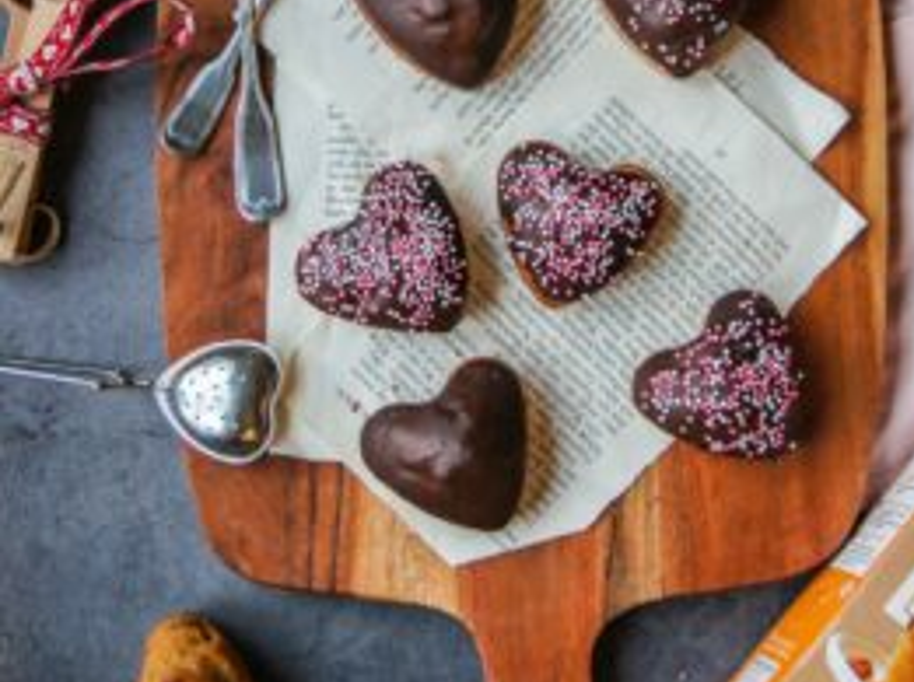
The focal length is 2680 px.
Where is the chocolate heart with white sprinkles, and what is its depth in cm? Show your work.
Location: (730, 382)
Edges: (653, 421), (793, 351)
Size in pixels = sqrt((793 - 653)**2 + (421 - 351)**2) = 157 px
Physical size ~ 5.7 cm
Distance = focal length * physical size / size in pixels = 2680 * 5.7 / 157 = 97.3 cm
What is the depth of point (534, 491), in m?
0.990
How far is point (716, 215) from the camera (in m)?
0.993
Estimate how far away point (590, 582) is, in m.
0.991
